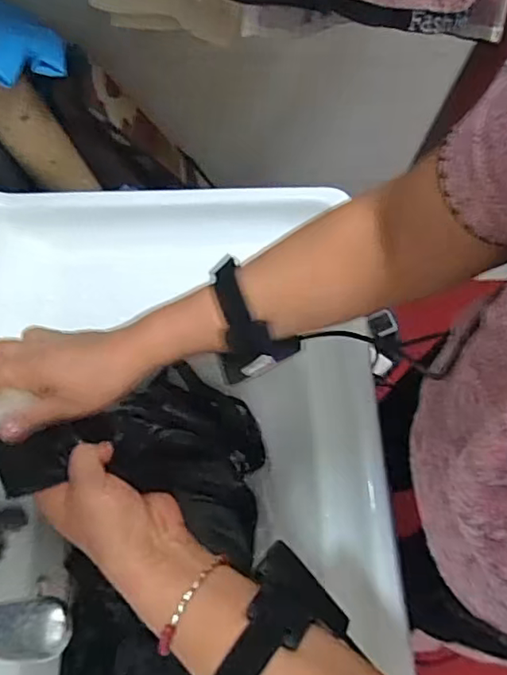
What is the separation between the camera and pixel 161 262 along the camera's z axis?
25.03 inches

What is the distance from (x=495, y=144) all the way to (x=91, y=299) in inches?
18.63

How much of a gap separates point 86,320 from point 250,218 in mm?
219

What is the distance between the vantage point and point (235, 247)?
0.639 metres

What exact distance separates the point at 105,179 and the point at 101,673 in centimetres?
55.5

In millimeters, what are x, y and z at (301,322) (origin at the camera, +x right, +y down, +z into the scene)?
(34, -16, 408)

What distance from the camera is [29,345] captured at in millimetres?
443

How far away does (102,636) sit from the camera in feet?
2.054

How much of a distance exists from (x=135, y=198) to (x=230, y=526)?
0.354 m

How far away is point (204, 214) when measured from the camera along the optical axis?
620 mm

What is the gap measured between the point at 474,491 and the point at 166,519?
20.2cm

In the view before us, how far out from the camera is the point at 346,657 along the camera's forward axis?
35.9 centimetres

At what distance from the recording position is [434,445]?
0.453 metres

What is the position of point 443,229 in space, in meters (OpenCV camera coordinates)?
(0.121, -0.073, 0.350)

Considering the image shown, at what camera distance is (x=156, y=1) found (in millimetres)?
486

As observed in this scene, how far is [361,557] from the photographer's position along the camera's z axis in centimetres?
56.4

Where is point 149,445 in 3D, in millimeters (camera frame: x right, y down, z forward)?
(-80, 76, 438)
